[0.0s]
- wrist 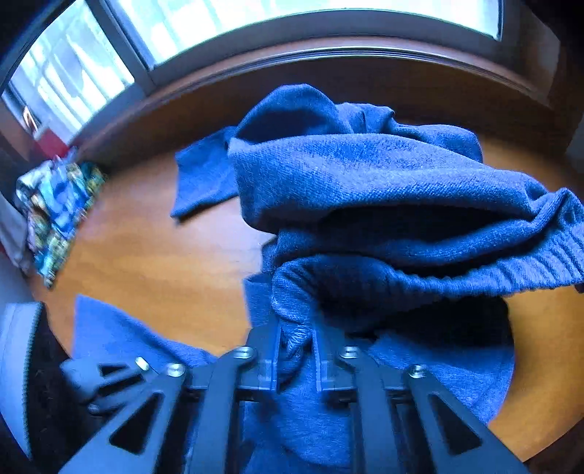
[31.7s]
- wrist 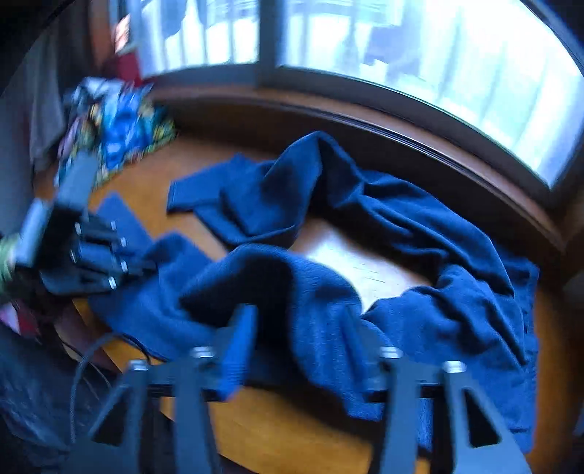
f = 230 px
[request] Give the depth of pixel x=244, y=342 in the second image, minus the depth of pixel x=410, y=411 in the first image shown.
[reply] 3.8 cm.
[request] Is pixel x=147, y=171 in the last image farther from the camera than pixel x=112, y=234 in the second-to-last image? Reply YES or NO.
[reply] YES.
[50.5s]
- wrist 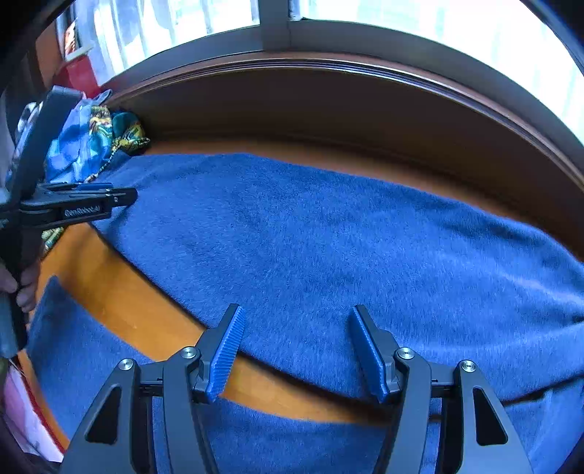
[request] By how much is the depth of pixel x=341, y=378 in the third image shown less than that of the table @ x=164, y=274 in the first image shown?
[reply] 11.2 cm.
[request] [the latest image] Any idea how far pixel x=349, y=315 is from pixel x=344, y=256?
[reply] ~3.7 cm.
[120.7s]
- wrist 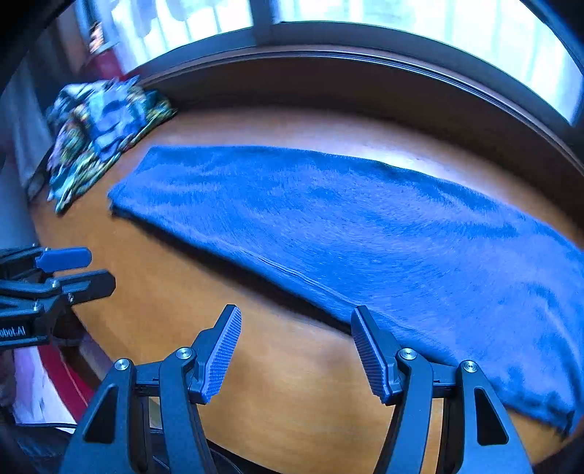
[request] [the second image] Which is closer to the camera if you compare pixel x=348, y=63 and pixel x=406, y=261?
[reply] Pixel x=406, y=261.
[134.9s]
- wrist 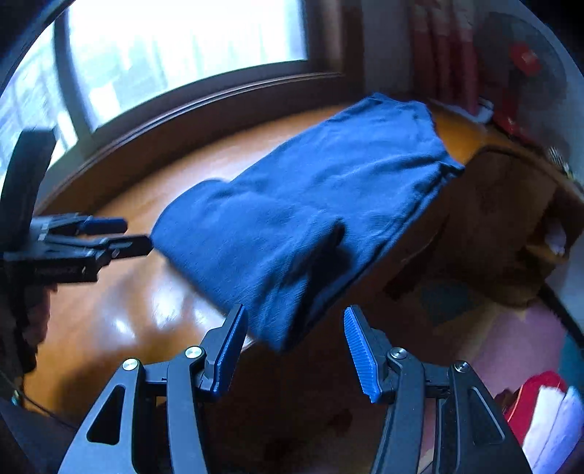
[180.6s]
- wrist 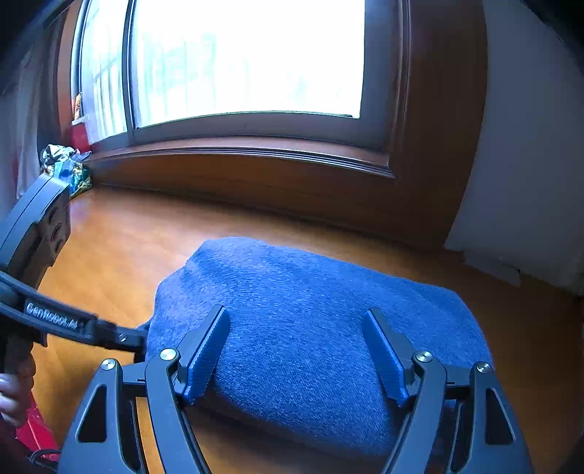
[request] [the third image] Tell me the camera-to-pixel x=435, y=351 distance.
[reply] ~9.7 cm.
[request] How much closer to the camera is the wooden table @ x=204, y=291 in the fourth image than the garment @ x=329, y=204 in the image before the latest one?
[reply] 6.5 cm.
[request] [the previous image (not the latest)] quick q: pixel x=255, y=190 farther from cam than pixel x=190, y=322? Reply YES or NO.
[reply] YES.
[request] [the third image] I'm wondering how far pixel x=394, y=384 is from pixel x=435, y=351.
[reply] ~5.5 cm.
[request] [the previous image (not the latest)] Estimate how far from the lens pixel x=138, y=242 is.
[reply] ~13.9 cm.
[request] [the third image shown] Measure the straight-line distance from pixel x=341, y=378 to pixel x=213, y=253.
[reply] ~11.3 cm.
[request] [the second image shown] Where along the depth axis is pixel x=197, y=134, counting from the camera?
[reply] ~41.2 cm.
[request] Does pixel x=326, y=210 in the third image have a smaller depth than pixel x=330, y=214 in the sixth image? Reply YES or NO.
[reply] YES.
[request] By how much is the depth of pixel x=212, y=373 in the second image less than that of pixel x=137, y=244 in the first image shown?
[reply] 18.0 cm.
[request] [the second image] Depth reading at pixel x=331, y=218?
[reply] ~27.0 cm.
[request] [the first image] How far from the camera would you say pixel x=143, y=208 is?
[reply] ~27.0 cm.
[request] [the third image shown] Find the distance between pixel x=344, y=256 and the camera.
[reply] ~13.6 cm.
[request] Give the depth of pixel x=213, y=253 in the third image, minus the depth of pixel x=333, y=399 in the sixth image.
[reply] 7.1 cm.
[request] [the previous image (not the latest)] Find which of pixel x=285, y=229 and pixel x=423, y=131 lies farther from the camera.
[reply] Pixel x=423, y=131.
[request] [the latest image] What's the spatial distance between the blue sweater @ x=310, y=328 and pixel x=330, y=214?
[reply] ~19.7 cm.
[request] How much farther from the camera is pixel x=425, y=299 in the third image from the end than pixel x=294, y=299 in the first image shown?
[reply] 3.3 cm.
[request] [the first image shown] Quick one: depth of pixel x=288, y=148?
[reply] ~8.5 cm.
